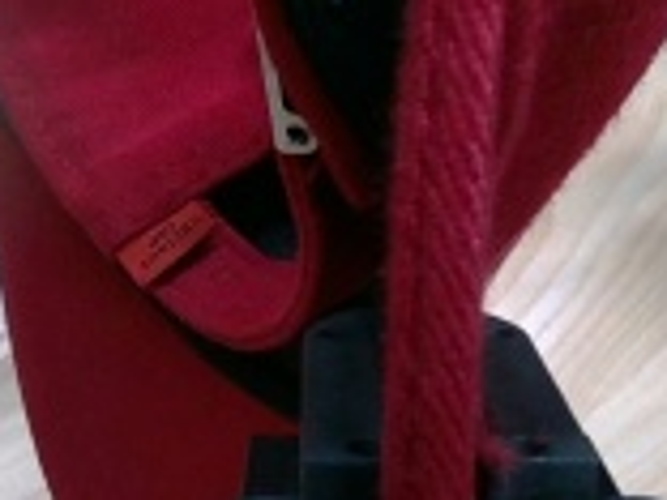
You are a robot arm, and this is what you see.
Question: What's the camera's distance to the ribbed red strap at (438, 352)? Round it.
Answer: 0.07 meters.

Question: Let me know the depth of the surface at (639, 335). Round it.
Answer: 0.32 meters.

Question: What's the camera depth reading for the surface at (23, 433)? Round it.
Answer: 0.26 meters.

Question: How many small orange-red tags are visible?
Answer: One

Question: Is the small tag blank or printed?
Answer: Printed

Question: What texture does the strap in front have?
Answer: It has a woven texture with slanting ribs.

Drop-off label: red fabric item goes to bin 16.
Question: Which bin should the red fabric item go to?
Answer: It should go to bin 16.

